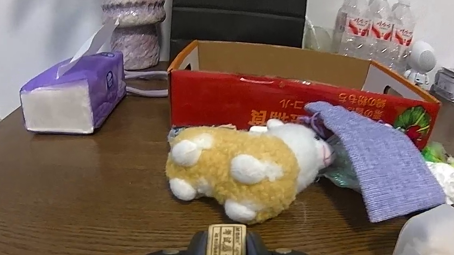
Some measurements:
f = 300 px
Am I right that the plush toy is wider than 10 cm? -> no
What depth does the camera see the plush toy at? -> roughly 18.8 cm
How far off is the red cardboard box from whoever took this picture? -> roughly 29.8 cm
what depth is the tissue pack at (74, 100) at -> roughly 29.9 cm
